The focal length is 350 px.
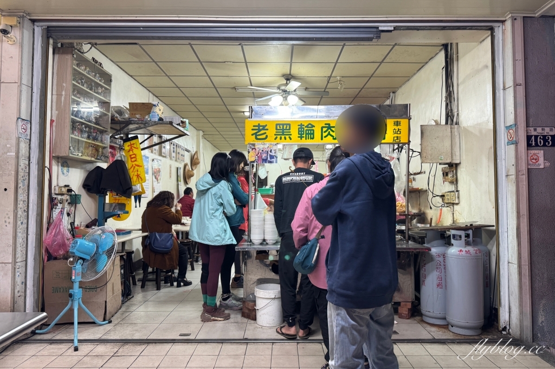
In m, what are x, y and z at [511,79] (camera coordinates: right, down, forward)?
(2.06, -0.92, 3.05)

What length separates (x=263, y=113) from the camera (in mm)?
3588

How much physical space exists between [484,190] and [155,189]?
5.55 meters

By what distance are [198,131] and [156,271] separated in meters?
6.09

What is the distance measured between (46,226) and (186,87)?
3637 millimetres

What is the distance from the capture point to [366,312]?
1612mm

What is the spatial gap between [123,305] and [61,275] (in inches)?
36.9

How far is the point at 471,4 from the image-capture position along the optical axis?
290 centimetres

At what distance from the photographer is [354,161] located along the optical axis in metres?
1.63

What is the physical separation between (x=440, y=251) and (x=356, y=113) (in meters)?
2.30

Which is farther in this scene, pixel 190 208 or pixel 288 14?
pixel 190 208

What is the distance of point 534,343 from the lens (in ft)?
9.45

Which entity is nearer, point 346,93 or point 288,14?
point 288,14

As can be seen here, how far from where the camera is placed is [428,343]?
294 cm

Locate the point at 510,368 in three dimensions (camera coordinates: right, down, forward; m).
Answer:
(1.69, 1.33, 2.51)

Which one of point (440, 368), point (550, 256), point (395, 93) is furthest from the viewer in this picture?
point (395, 93)

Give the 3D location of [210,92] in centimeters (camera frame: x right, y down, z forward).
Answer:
(-125, -171, 643)

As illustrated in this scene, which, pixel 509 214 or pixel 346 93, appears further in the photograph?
pixel 346 93

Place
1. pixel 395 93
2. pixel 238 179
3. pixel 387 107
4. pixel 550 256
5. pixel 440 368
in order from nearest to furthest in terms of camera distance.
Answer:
pixel 440 368 < pixel 550 256 < pixel 387 107 < pixel 238 179 < pixel 395 93

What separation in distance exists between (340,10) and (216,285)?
2.84 meters

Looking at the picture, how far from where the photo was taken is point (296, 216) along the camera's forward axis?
101 inches

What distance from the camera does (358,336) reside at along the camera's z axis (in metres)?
1.62

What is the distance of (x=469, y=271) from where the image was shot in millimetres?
3094
